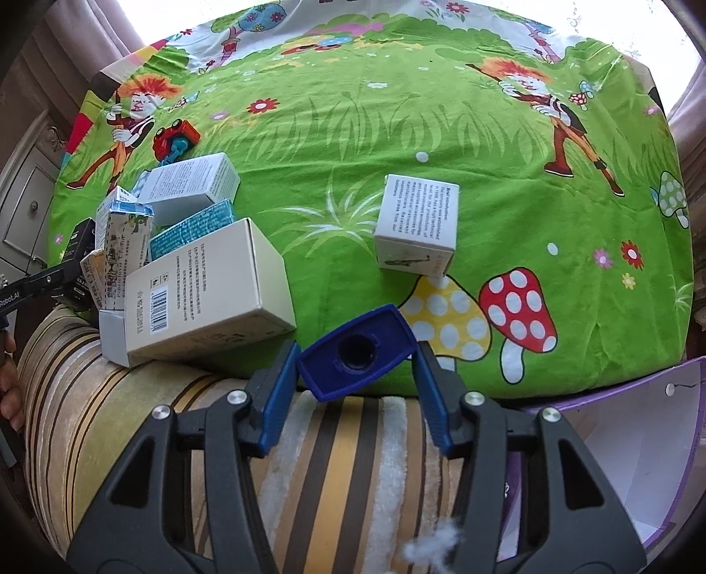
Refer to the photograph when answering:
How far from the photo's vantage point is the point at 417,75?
0.801ft

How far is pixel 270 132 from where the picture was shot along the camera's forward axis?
223 millimetres

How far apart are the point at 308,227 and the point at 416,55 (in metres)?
0.29

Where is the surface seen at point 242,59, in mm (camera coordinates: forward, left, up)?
(327, 196, 369)

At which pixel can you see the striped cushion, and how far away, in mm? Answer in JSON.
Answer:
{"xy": [344, 464], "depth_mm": 91}

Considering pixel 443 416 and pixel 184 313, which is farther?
pixel 184 313

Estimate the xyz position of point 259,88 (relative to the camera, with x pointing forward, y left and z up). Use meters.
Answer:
(0.264, 0.121, 0.230)

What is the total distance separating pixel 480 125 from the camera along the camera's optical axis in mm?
205

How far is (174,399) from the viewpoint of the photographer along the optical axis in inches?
4.30

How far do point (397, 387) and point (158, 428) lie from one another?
118 mm

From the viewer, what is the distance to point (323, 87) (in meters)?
0.25

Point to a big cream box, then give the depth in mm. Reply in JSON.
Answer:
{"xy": [208, 292], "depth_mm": 114}

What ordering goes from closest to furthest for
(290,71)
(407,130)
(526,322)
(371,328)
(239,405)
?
(239,405) < (371,328) < (526,322) < (407,130) < (290,71)

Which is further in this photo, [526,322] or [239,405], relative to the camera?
[526,322]

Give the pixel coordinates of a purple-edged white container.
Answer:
(640,442)

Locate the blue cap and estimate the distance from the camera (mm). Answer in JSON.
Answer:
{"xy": [356, 351], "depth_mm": 112}

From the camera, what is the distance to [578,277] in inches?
5.82

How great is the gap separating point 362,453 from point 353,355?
4.4 cm

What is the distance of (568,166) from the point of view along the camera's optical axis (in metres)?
0.18

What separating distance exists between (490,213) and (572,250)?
7.3 centimetres

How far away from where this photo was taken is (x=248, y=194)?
19.8 centimetres
